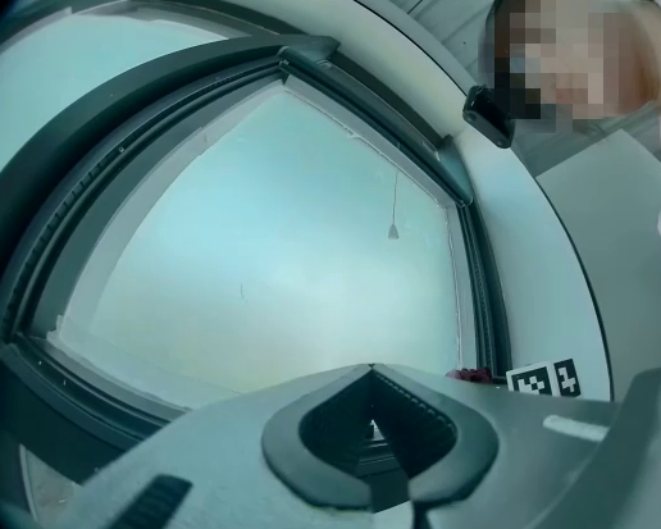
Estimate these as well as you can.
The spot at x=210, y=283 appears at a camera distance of 0.243 metres.
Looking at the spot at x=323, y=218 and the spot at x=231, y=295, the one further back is the spot at x=323, y=218.
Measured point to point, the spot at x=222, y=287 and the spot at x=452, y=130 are 1.423 metres apart.
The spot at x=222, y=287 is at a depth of 0.248 metres.
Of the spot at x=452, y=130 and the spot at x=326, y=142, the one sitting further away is the spot at x=452, y=130.
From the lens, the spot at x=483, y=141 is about 0.724 metres away.
